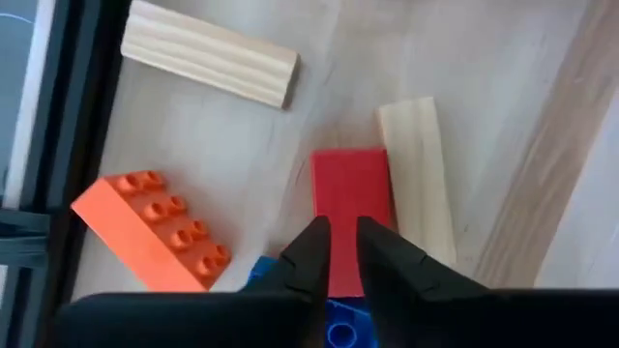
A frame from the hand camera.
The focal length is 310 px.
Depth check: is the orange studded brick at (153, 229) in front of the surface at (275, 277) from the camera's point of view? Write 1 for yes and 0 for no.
0
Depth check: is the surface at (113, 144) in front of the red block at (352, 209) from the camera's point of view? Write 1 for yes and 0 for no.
0
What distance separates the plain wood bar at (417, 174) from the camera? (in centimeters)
14 cm
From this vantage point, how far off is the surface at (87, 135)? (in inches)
6 in
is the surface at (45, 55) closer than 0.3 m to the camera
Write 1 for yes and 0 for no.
1
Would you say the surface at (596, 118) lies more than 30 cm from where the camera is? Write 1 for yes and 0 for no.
0
